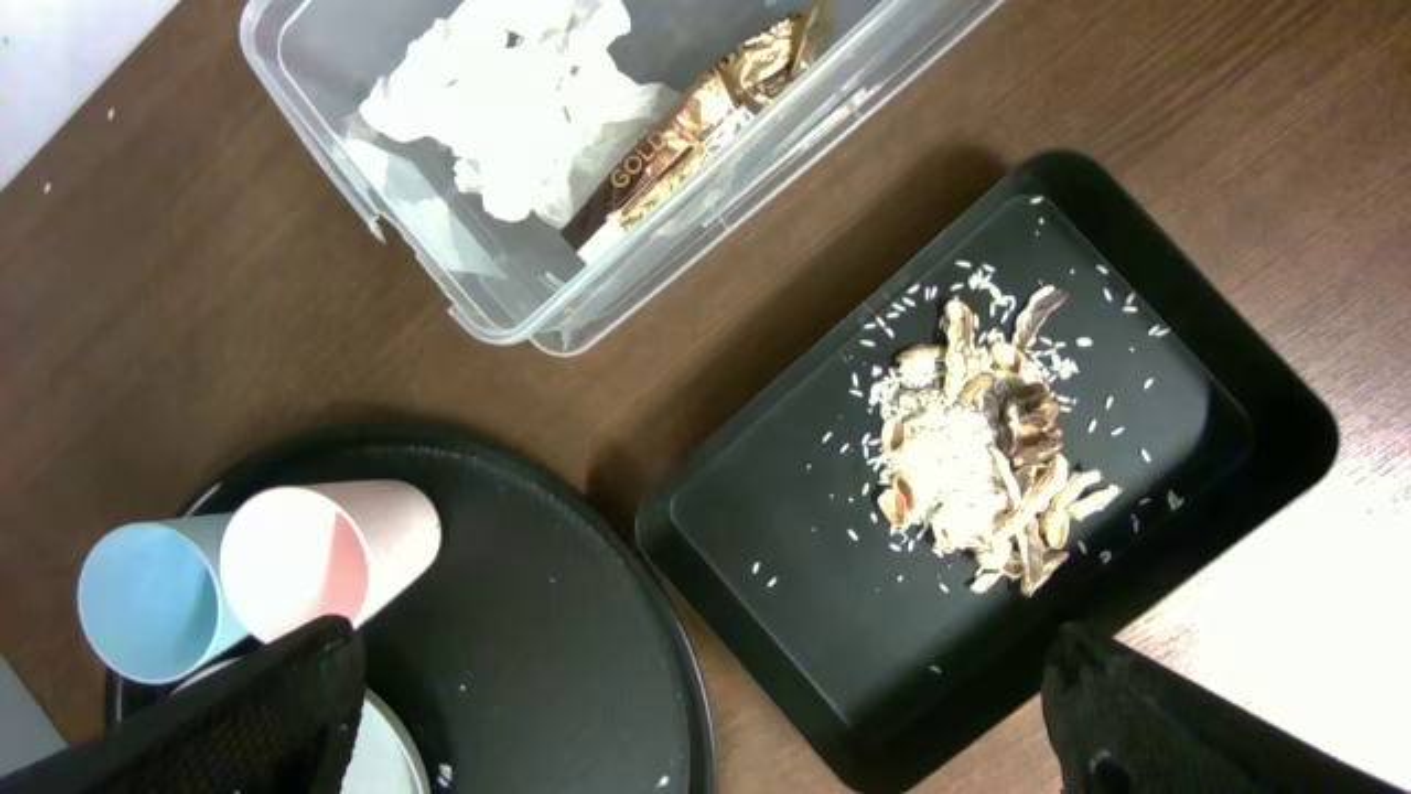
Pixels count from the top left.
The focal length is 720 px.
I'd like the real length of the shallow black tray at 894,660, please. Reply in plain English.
A ruler laid along the shallow black tray at 894,660 would read about 27.7 cm.
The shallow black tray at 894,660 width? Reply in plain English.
The real width of the shallow black tray at 894,660 is roughly 18.9 cm.
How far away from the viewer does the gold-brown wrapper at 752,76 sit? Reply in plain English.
In camera coordinates, the gold-brown wrapper at 752,76 has a depth of 33.7 cm.
